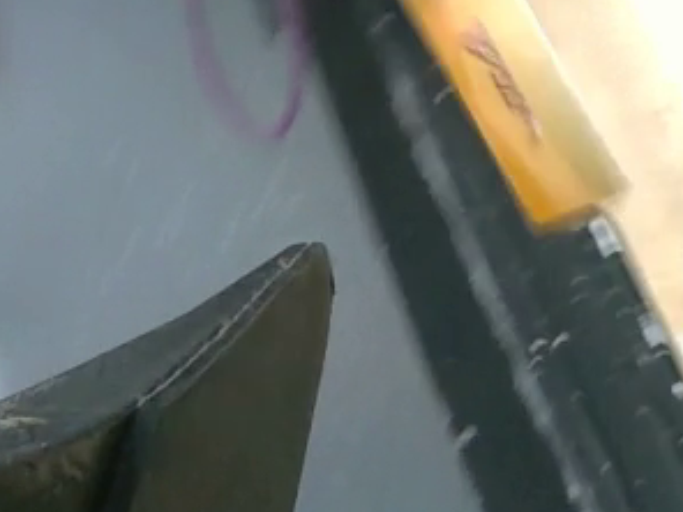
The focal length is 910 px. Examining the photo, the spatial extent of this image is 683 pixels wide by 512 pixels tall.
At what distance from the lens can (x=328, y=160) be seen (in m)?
0.47

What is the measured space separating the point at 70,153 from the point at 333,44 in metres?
0.25

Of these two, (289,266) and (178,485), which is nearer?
(178,485)

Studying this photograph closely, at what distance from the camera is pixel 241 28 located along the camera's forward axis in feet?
1.70

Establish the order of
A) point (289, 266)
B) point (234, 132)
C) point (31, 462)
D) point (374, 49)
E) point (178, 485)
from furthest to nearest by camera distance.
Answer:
point (234, 132) > point (374, 49) > point (289, 266) > point (178, 485) > point (31, 462)

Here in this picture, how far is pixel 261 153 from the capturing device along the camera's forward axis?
0.50 meters

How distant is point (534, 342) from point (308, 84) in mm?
187

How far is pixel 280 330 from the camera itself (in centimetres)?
12.3

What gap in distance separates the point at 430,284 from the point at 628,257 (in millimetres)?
99

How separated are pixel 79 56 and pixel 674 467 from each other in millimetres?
470

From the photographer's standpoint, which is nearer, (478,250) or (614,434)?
(614,434)

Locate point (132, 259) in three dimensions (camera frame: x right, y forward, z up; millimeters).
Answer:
(-124, 589, 0)

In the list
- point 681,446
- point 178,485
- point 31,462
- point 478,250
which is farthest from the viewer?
point 478,250

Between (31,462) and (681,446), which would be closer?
(31,462)

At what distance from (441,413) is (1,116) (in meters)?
0.44

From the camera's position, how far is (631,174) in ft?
1.17

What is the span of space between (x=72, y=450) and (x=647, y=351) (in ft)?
1.02

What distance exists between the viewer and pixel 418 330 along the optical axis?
16.77 inches

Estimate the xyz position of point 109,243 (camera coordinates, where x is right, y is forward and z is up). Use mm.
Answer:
(-142, 605, 10)

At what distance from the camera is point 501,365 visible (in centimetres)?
39.4

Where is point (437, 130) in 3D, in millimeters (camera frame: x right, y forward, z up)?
(44, 419, 58)

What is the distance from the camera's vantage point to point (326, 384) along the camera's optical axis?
0.47 m

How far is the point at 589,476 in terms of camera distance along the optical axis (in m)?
0.37
